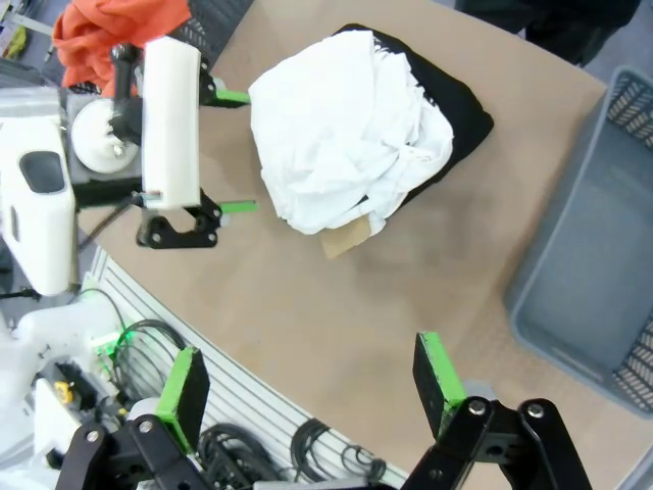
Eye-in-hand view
### distance the surface at (17, 257) and the surface at (492, 354)
Report lengths in cm. A rough figure will do. Return JSON.
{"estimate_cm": 47}

### How far away from the viewer does the surface at (616, 144) sit? Report lengths in cm. A rough figure will do. Return JSON.
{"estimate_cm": 35}

### How far back from the lens is the surface at (153, 71)? Report lengths in cm. A rough figure will do. Return JSON.
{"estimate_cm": 14}

